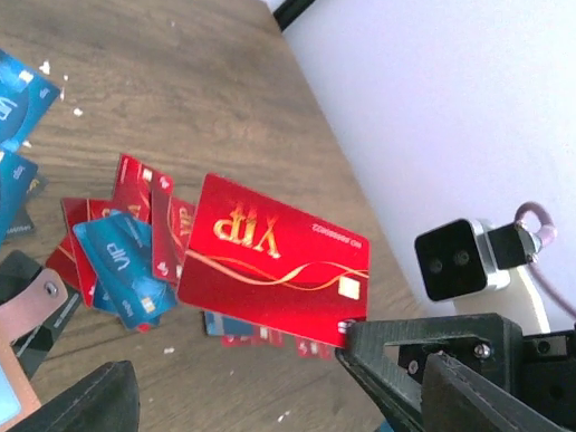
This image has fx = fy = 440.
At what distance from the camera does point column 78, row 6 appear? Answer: Somewhere near 43.3 centimetres.
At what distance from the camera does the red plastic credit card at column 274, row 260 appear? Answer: Somewhere near 17.2 centimetres.
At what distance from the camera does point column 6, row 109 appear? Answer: Somewhere near 31.6 centimetres.
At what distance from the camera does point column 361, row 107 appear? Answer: Somewhere near 80.0 centimetres.
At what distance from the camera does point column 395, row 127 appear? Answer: Somewhere near 76.4 centimetres.
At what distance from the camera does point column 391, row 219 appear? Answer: Somewhere near 77.2 centimetres.
